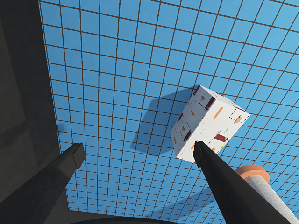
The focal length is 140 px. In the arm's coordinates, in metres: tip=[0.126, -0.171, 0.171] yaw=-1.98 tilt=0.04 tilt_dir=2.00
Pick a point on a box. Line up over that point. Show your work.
Box: at (206, 123)
Spot straight below the gripper: (146, 91)
Offset right in the picture ≈ 0.095 m
Offset up in the picture ≈ -0.024 m
Picture right, in the arm's axes = (cos(yaw), sin(yaw)) = (cos(-1.98), sin(-1.98)) = (-0.398, -0.917)
Picture up, in the arm's axes = (-sin(yaw), cos(yaw)) = (0.917, -0.398)
Move = offset right · picture right + offset up · picture up = 0.095 · (-0.398, -0.917) + (-0.024) · (0.917, -0.398) = (-0.060, -0.078) m
New position = tip + move = (0.126, -0.171) + (-0.060, -0.078) = (0.066, -0.249) m
Length of the move = √((-0.060)² + (-0.078)²) = 0.098 m
Lined up before the move (within 0.02 m)? 0.098 ≥ 0.02, so no
